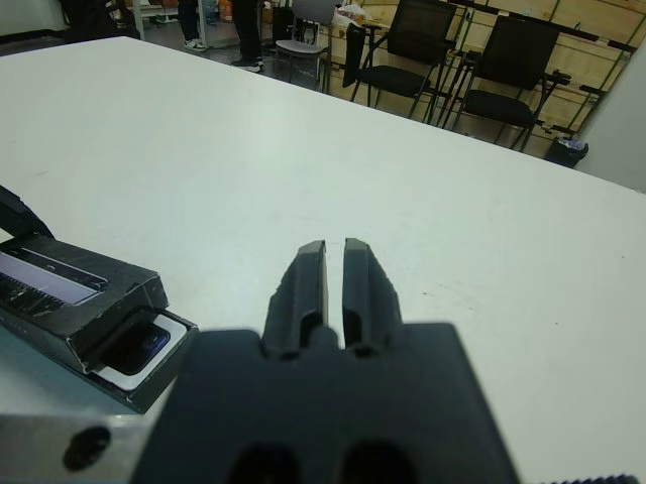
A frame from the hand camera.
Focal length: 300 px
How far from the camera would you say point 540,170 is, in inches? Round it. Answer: 18 in
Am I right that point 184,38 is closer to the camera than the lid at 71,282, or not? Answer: no
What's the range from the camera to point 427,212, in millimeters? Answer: 326 mm
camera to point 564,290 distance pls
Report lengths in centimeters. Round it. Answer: 27 cm
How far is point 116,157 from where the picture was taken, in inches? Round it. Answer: 13 in
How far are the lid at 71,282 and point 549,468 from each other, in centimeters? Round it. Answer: 27 cm
